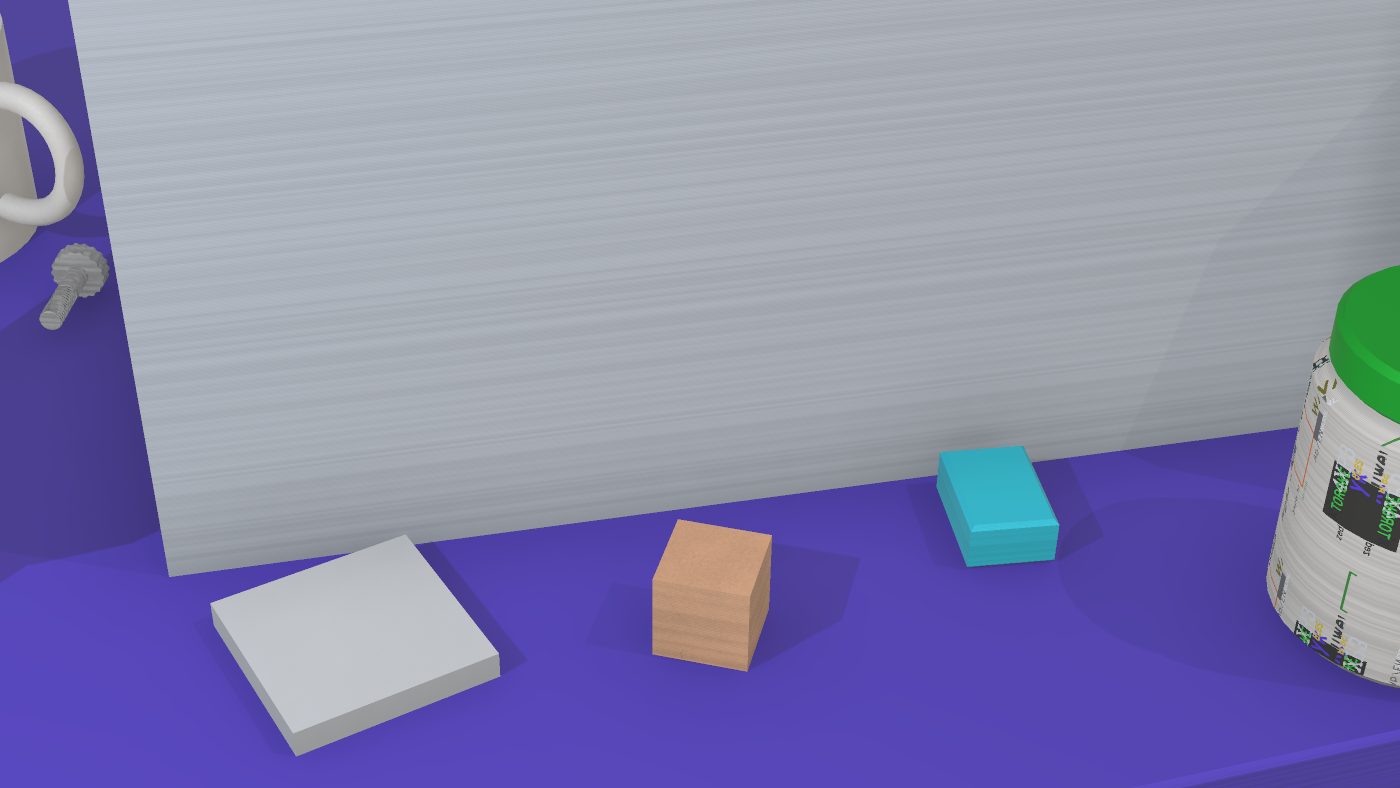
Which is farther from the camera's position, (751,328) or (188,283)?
(751,328)

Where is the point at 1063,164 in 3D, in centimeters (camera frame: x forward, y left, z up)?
(61.4, -10.8, 6.8)

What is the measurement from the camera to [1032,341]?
650 millimetres

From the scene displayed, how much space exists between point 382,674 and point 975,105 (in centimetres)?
23.4

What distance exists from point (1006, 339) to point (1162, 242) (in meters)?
0.056

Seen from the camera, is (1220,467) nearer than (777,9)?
No

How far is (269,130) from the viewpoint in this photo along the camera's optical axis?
55.0 cm

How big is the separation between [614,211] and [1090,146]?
14.4 centimetres

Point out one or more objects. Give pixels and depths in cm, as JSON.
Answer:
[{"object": "tile", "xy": [353, 643], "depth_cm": 59.0}, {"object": "cube", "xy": [711, 595], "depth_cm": 58.2}]

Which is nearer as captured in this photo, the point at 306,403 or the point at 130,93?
the point at 130,93

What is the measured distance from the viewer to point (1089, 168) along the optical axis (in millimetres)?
617

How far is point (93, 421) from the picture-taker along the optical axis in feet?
2.266

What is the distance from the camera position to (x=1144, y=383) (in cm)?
67.1

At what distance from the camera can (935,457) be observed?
0.668 metres

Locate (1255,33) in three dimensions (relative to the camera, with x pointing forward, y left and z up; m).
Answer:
(0.604, -0.162, 0.105)

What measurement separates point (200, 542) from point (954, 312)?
23.9 centimetres

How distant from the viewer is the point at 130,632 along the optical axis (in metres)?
0.605

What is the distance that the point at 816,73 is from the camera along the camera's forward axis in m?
0.578
